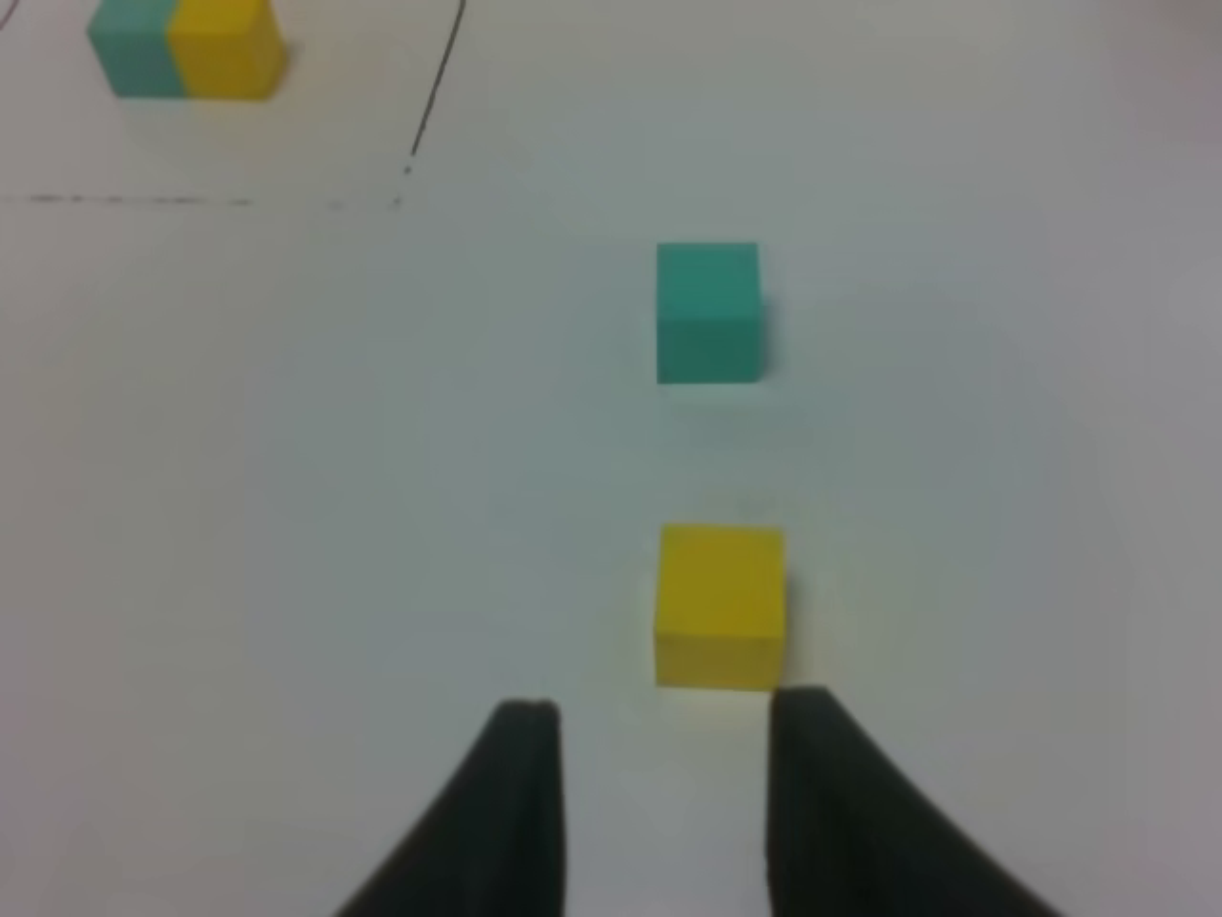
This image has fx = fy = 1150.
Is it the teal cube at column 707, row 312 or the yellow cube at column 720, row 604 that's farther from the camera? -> the teal cube
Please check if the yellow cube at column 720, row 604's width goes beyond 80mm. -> no
